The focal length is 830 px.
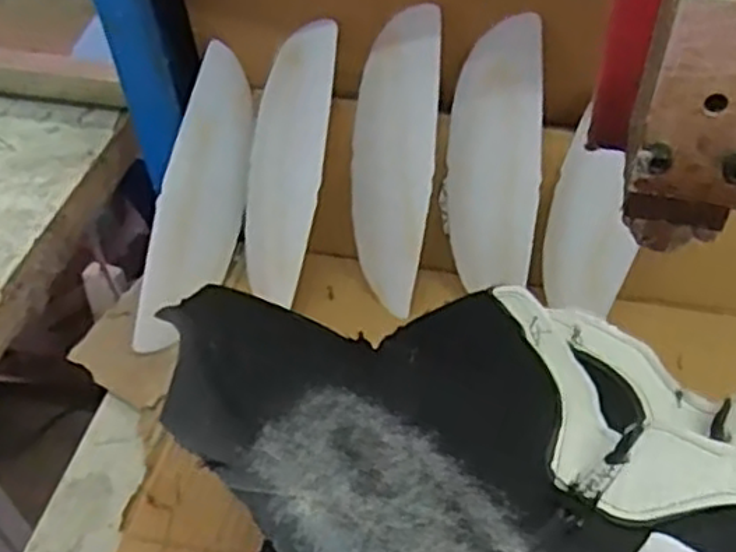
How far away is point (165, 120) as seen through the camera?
0.596 m

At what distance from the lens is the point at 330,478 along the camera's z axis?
1.117ft

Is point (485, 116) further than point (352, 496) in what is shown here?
Yes

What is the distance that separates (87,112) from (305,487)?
51.2cm

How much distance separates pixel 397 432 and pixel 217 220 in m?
0.316

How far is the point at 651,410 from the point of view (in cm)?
42.6

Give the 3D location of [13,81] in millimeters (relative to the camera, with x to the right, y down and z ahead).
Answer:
(-308, -169, 775)

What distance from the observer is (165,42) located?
570 millimetres

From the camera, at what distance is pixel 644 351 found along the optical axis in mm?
456

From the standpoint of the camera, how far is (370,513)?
0.332m

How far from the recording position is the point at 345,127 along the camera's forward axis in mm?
628

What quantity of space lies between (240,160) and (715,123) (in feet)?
1.494

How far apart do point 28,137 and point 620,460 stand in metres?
0.570

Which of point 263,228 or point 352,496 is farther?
point 263,228

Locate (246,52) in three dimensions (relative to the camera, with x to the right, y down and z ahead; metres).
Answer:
(-0.085, -0.159, 0.612)

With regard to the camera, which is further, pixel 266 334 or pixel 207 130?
pixel 207 130

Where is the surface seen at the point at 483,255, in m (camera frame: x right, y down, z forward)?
(0.087, -0.016, 0.612)

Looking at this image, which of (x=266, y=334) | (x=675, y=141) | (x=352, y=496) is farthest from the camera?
(x=266, y=334)

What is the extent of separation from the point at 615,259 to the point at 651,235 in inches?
12.47

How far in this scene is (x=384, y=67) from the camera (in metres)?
0.590

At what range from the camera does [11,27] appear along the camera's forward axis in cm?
83.2

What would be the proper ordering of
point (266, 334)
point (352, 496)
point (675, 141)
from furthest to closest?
point (266, 334) → point (352, 496) → point (675, 141)

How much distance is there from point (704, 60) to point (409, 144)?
38.4cm
